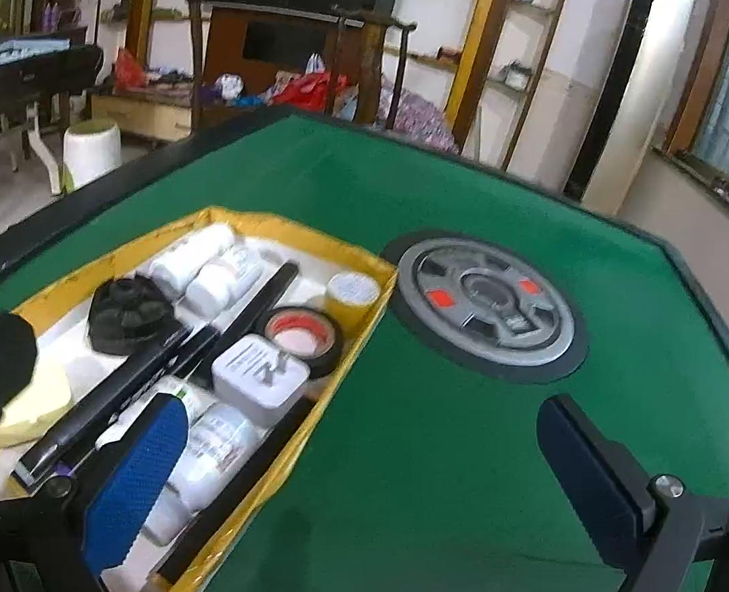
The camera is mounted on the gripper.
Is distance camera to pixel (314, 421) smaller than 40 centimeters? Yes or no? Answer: yes
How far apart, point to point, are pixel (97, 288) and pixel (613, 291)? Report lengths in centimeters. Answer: about 57.2 centimeters
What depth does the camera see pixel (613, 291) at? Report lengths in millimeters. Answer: about 487 millimeters
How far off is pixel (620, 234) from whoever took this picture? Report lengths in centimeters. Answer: about 68.0 centimeters
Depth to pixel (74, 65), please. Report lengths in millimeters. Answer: about 1228 millimeters
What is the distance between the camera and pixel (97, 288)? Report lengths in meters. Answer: about 0.254 meters
